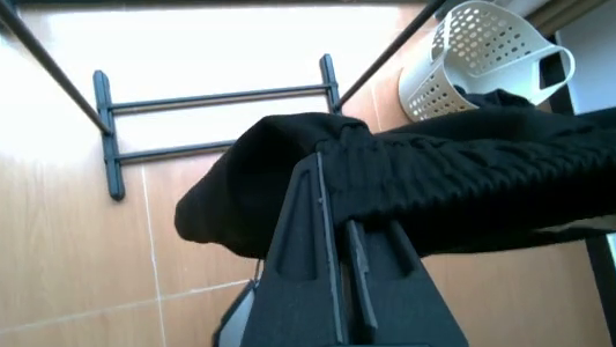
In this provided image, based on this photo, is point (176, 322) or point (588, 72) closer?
point (176, 322)

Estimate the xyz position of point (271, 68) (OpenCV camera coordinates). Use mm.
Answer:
(-132, -370, 1341)

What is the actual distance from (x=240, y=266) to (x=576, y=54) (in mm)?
1577

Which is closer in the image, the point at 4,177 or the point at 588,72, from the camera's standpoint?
the point at 4,177

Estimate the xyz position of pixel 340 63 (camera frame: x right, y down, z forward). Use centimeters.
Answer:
(11.9, -41.2, 142.0)

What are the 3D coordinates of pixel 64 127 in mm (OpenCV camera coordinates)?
(-743, -139, 1131)

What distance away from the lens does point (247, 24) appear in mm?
1353

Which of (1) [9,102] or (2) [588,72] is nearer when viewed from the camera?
(1) [9,102]

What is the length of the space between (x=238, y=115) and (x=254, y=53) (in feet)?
0.78

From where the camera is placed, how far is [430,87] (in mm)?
1222

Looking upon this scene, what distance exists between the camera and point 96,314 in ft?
3.48

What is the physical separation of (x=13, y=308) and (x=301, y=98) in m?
1.07

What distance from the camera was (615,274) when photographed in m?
1.49

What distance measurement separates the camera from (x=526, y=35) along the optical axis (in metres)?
1.29

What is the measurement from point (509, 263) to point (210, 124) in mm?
1233

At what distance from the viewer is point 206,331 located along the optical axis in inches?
44.30

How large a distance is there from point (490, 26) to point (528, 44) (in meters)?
0.14

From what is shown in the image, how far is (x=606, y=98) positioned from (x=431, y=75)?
32.43 inches

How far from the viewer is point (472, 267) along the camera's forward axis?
140.9 cm

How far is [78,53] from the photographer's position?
117.8cm

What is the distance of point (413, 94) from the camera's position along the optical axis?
133.9 centimetres
